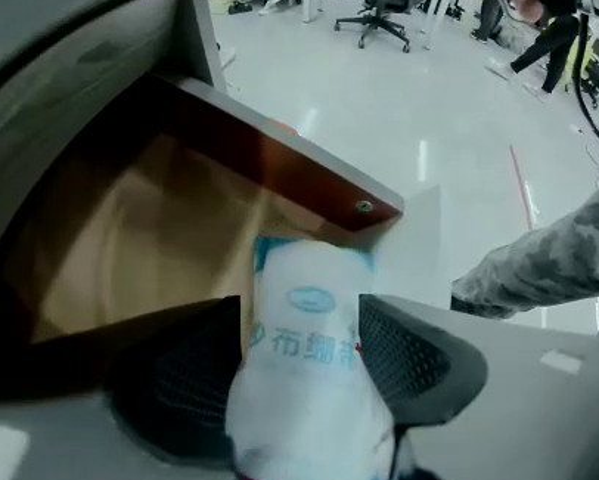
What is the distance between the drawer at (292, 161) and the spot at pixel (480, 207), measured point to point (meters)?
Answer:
approx. 1.107 m
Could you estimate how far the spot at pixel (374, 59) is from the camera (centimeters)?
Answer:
approx. 118.6 cm
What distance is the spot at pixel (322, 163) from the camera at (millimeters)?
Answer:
approx. 125 mm
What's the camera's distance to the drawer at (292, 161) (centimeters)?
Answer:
approx. 12.8 cm
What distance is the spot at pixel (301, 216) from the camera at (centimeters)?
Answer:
approx. 16.2 cm
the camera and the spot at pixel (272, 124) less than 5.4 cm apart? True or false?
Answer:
false
